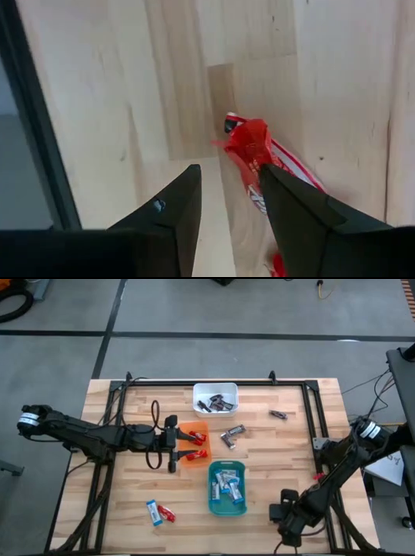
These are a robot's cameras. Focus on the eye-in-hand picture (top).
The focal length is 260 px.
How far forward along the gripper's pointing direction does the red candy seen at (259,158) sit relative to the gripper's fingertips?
About 15 mm along the axis.

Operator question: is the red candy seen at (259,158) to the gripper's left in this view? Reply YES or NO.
NO

